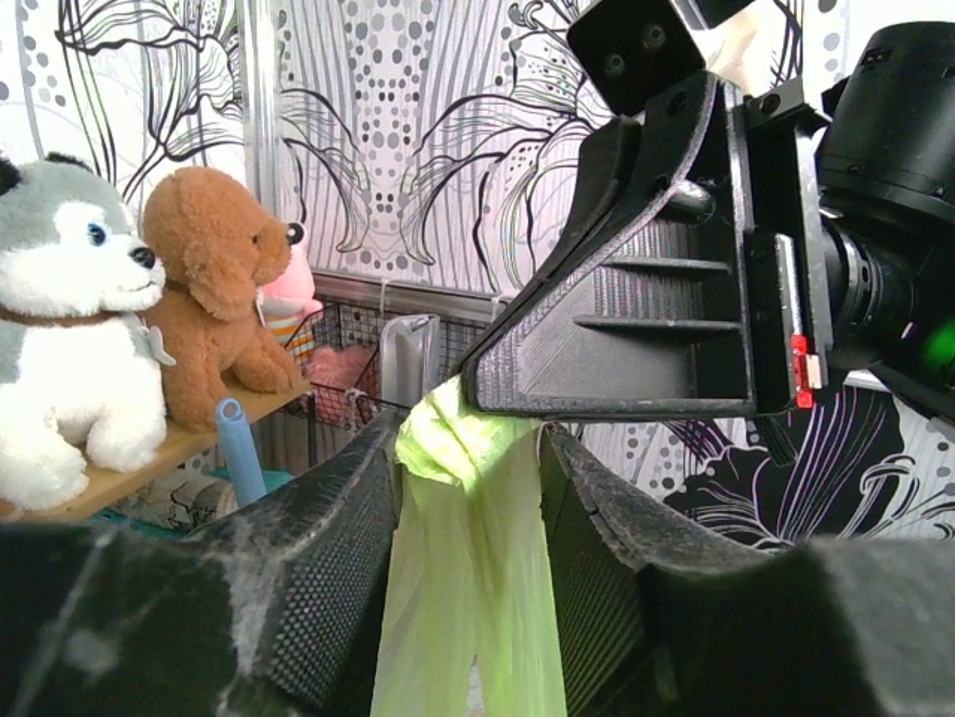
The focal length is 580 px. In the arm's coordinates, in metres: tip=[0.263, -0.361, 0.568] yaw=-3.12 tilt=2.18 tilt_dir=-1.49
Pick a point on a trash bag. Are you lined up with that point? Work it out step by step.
Trash bag: pixel (469, 574)
Spot straight below the gripper: (470, 428)
Offset right in the picture ≈ 0.002 m
Offset up in the picture ≈ -0.028 m
Picture right, in the arm's axes = (cos(yaw), sin(yaw)) = (cos(-3.12), sin(-3.12)) = (-1.000, -0.022)
Picture up, in the arm's axes = (-sin(yaw), cos(yaw)) = (0.022, -1.000)
Move = offset right × picture right + offset up × picture up = 0.002 × (-1.000, -0.022) + (-0.028) × (0.022, -1.000) = (-0.003, 0.028) m
New position = tip + move = (0.263, -0.361) + (-0.003, 0.028) = (0.260, -0.333) m
Distance to move = √((-0.003)² + 0.028²) = 0.028 m
Lined up (within 0.02 m)? 0.028 ≥ 0.02, so no
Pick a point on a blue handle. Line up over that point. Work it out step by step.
Blue handle: pixel (236, 444)
Spot straight below the gripper: (470, 428)
Offset right in the picture ≈ -0.181 m
Offset up in the picture ≈ 0.295 m, ignoring height (the point only appears below the landing spot because of the viewpoint)
Picture right, in the arm's axes = (cos(yaw), sin(yaw)) = (cos(-3.12), sin(-3.12)) = (-1.000, -0.022)
Picture up, in the arm's axes = (-sin(yaw), cos(yaw)) = (0.022, -1.000)
Move = offset right × picture right + offset up × picture up = -0.181 × (-1.000, -0.022) + 0.295 × (0.022, -1.000) = (0.187, -0.291) m
New position = tip + move = (0.263, -0.361) + (0.187, -0.291) = (0.450, -0.652) m
Distance to move = √(0.187² + (-0.291)²) = 0.346 m
Lined up to begin with (within 0.02 m)? 0.346 ≥ 0.02, so no
